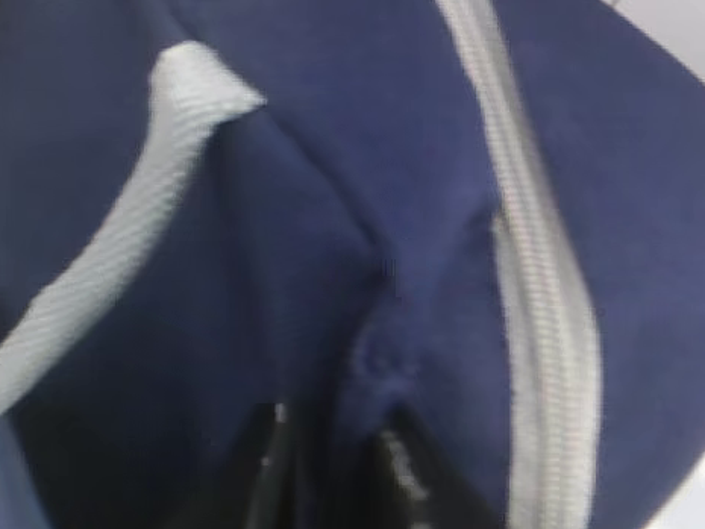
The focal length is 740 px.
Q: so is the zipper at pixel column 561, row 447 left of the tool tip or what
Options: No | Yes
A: No
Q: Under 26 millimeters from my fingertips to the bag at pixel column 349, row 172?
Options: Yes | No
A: No
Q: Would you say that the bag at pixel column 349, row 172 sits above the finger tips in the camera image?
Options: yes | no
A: yes
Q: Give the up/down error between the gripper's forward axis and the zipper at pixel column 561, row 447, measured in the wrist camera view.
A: 9 millimeters up
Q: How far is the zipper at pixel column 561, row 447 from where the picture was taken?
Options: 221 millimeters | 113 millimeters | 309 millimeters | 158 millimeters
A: 113 millimeters
